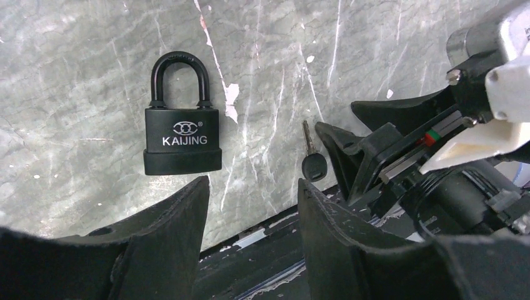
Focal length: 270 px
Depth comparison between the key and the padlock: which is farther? key
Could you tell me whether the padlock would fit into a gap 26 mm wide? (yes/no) No.
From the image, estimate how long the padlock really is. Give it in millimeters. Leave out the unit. 88
